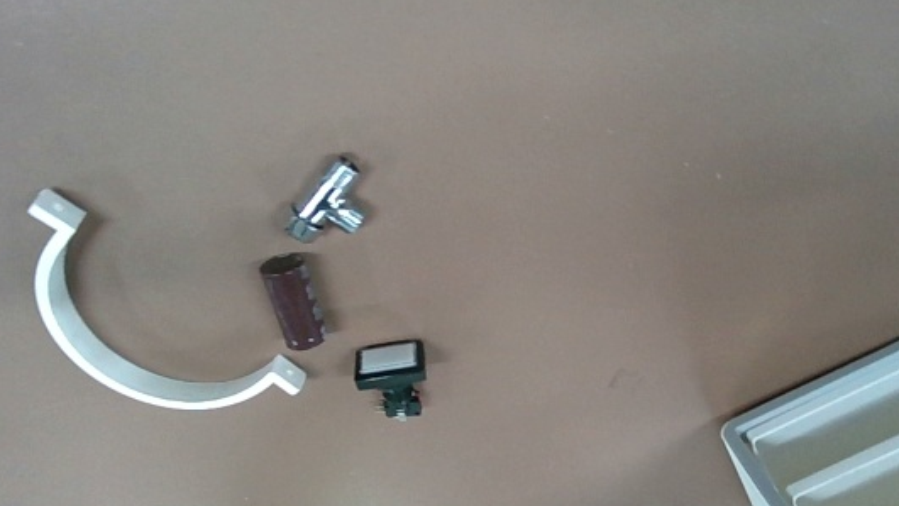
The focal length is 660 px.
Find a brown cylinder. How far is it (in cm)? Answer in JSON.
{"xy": [295, 302], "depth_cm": 43.5}
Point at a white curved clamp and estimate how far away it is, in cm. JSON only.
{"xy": [112, 368], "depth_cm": 45.8}
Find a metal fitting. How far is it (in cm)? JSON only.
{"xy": [334, 198], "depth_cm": 40.7}
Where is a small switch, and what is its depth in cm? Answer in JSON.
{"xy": [391, 374], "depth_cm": 46.7}
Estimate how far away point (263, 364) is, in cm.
48.7
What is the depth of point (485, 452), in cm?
55.9
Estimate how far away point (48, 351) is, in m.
0.459
